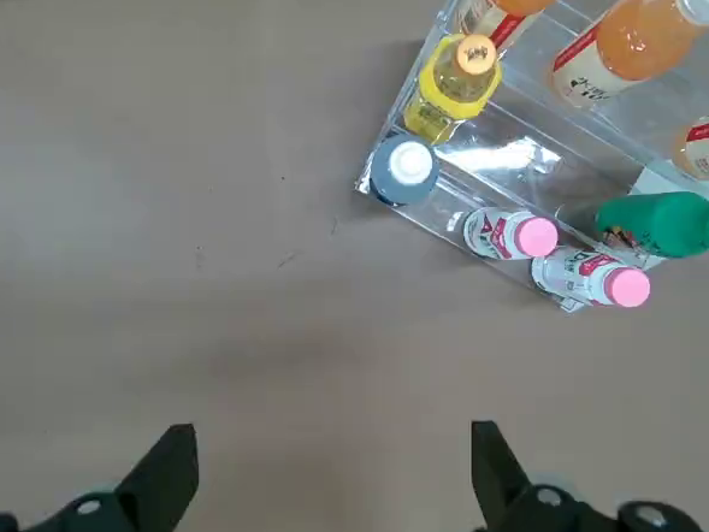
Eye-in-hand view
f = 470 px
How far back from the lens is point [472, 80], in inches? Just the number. 13.5
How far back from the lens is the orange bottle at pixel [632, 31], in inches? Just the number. 12.3
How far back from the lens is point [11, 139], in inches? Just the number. 25.4
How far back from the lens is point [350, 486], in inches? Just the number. 27.2
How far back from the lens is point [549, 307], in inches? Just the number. 26.0
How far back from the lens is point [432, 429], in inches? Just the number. 26.8
